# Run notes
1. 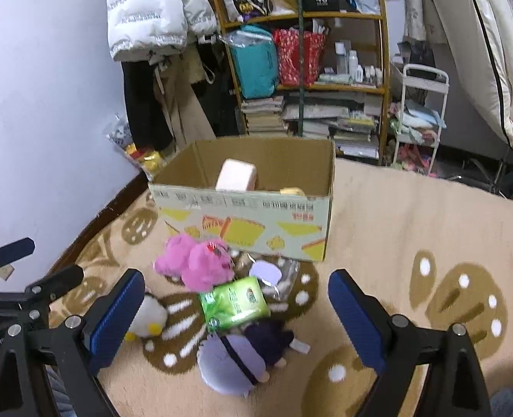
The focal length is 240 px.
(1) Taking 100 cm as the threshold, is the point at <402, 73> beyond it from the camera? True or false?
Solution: false
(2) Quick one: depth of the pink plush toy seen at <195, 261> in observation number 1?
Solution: 26.3 cm
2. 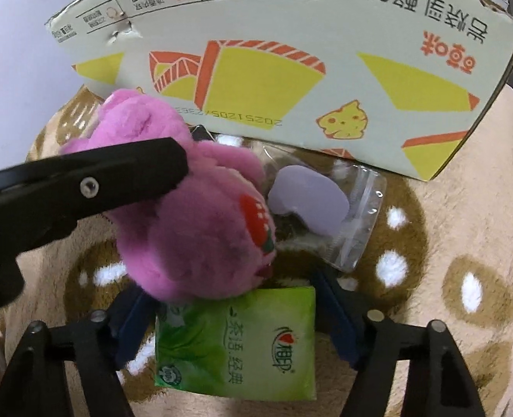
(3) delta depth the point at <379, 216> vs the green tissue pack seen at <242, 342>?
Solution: 3.2 cm
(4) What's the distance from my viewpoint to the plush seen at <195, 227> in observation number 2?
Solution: 7.3 cm
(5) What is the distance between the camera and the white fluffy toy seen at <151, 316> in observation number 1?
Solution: 24.9 cm
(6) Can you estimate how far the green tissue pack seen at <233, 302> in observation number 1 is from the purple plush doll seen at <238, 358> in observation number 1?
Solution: 7.1 cm
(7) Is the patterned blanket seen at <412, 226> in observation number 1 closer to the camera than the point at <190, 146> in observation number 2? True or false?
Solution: false
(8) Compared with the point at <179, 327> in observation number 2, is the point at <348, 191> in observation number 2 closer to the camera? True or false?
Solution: false
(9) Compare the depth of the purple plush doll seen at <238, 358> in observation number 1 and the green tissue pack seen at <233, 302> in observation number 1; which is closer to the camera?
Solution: the purple plush doll
